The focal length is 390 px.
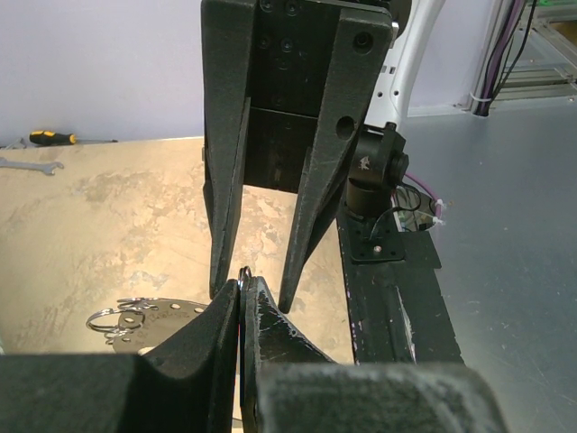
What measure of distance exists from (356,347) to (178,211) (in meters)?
0.346

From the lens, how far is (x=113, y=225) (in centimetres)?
59.8

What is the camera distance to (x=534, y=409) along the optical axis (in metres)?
0.378

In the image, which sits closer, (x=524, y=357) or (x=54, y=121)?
(x=524, y=357)

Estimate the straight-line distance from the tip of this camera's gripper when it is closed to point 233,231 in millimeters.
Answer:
26

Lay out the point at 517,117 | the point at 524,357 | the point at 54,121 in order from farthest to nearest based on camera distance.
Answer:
the point at 54,121
the point at 517,117
the point at 524,357

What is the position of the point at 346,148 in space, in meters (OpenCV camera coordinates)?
(0.024, -0.028, 0.163)

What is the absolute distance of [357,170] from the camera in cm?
47.9

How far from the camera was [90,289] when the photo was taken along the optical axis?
51.2 centimetres

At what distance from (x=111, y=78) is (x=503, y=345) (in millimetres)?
772

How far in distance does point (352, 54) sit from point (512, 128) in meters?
0.684

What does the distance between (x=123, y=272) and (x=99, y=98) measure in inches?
16.77

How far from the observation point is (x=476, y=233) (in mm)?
542

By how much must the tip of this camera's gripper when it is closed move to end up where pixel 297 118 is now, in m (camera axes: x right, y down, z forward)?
(0.020, -0.072, 0.039)

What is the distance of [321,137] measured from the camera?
0.160 metres

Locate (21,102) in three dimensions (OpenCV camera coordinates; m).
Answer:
(-0.558, -0.238, 0.773)

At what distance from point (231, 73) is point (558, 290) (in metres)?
0.487

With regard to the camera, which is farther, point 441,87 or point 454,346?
point 441,87

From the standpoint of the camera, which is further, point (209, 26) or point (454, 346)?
point (454, 346)

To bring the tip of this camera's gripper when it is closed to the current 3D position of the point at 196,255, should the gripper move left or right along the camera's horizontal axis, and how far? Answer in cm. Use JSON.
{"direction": "left", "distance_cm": 11.6}

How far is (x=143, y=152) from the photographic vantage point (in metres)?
0.740

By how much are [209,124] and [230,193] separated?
3.0 centimetres

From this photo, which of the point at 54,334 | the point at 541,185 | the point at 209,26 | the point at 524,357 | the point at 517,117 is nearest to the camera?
the point at 209,26

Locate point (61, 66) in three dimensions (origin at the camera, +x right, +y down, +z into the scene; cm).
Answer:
(-43.7, -28.9, 71.8)

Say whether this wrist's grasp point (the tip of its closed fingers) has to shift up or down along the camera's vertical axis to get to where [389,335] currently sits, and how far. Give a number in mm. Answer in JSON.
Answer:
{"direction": "down", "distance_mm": 109}

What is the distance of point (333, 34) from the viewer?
15.9cm

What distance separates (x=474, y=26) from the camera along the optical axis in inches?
26.60
